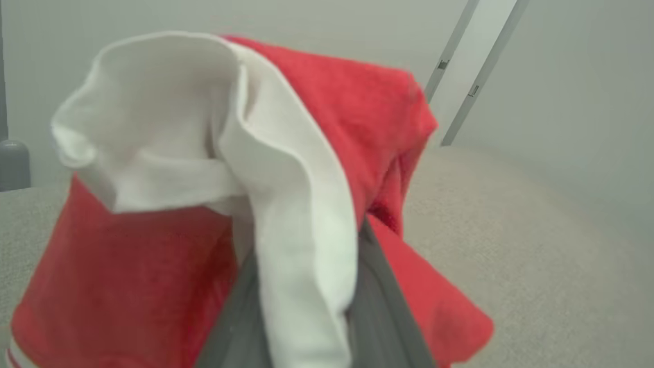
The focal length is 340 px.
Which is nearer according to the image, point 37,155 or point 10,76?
point 10,76

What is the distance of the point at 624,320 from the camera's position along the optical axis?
0.342 m

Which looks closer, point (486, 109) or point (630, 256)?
point (630, 256)

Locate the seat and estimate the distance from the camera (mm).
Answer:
(570, 287), 361 mm

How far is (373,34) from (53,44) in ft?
2.071

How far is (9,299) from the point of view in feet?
0.577

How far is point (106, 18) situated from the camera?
439 mm

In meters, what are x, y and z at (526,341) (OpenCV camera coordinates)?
(0.158, 0.125, 0.270)

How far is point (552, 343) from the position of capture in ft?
0.926

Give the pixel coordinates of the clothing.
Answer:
(155, 273)

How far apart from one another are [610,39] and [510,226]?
61.2 centimetres

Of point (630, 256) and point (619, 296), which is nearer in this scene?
point (619, 296)

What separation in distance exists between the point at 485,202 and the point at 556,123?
1.791 ft

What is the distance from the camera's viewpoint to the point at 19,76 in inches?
16.11

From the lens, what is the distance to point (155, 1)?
0.466m

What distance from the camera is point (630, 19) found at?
2.245 feet

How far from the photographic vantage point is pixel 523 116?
36.46 inches

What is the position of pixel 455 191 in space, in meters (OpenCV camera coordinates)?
(0.175, 0.010, 0.468)

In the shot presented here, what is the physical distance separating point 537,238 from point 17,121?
0.702 m
